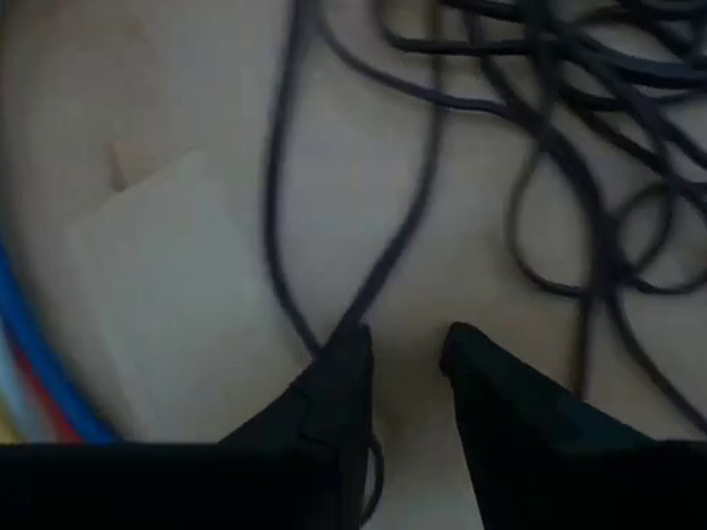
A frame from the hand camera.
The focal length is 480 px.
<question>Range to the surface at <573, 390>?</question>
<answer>Approx. 4.0 inches</answer>
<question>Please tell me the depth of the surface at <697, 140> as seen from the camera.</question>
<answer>Approx. 3.9 inches</answer>
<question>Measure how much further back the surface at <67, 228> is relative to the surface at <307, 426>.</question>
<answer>Approx. 2.2 inches</answer>
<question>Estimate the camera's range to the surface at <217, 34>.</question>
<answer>Approx. 4.5 inches</answer>
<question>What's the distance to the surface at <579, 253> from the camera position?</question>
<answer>Approx. 4.0 inches</answer>
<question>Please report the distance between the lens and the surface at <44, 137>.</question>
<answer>Approx. 4.7 inches</answer>
